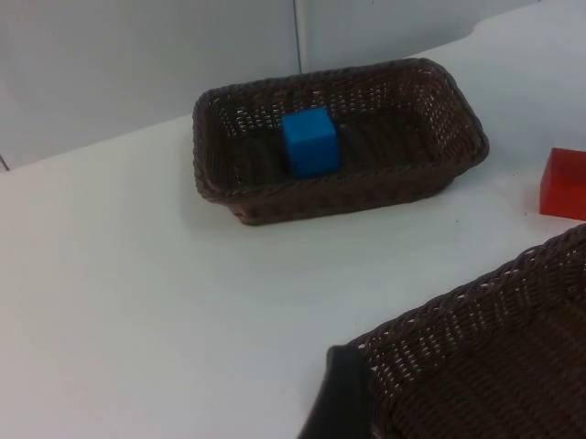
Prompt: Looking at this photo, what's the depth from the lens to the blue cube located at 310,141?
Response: Approx. 23.0 inches.

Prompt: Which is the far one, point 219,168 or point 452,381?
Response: Point 219,168.

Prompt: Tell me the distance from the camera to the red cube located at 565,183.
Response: Approx. 21.3 inches.

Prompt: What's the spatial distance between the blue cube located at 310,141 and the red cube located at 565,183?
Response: Approx. 9.9 inches.

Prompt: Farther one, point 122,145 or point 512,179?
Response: Point 122,145.

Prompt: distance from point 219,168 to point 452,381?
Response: Approx. 12.4 inches.

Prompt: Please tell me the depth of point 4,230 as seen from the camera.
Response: Approx. 24.8 inches.

